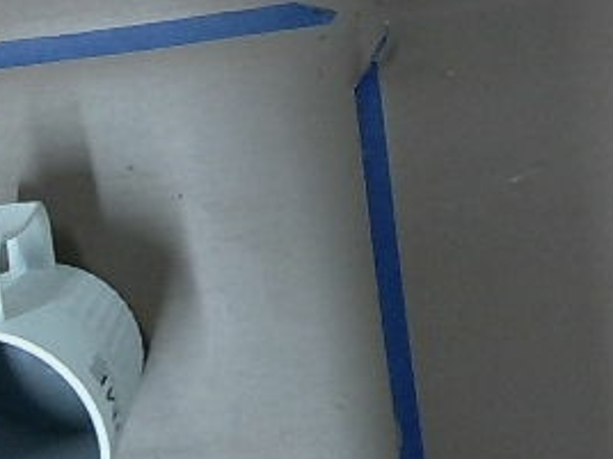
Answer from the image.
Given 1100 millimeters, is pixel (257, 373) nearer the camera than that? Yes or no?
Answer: Yes.
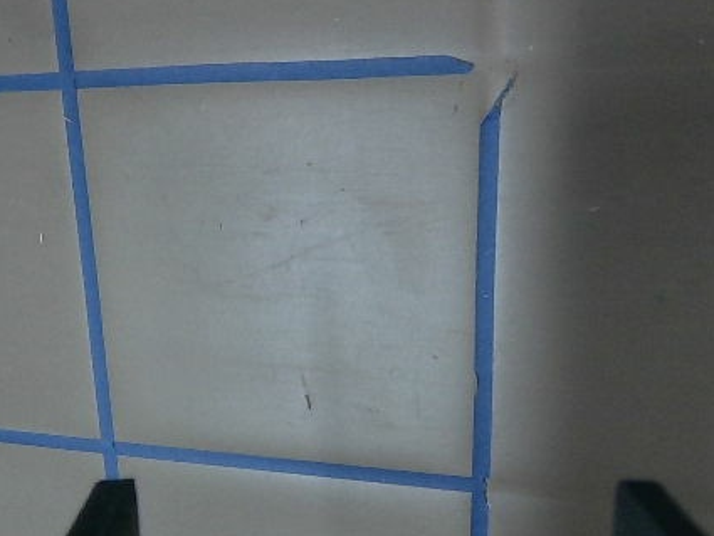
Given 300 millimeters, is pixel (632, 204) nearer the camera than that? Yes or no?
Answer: No.
